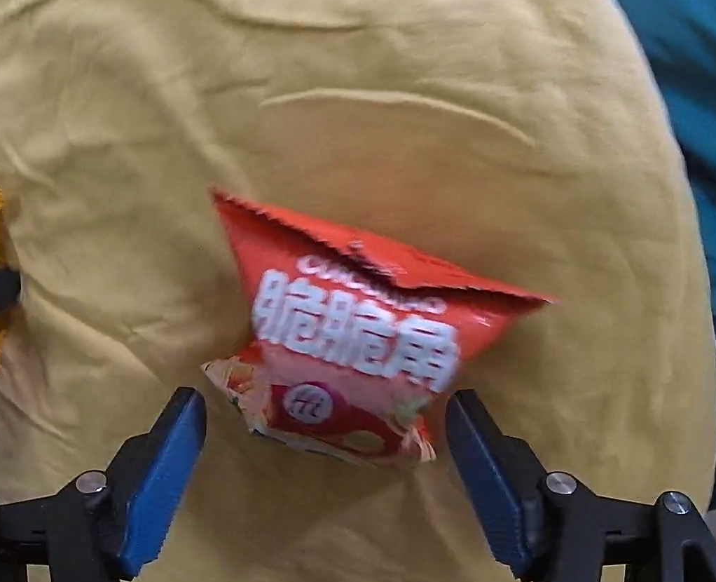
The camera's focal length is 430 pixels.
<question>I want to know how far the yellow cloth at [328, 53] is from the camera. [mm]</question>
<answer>Roughly 113 mm.</answer>
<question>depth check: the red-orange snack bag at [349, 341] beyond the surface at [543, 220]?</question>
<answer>No.</answer>
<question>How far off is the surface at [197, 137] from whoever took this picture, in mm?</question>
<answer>Roughly 123 mm.</answer>
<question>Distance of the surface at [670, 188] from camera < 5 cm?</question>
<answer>No.</answer>
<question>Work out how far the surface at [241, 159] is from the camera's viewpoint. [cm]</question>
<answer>Roughly 12.4 cm.</answer>
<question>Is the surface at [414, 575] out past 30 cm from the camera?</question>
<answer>No.</answer>
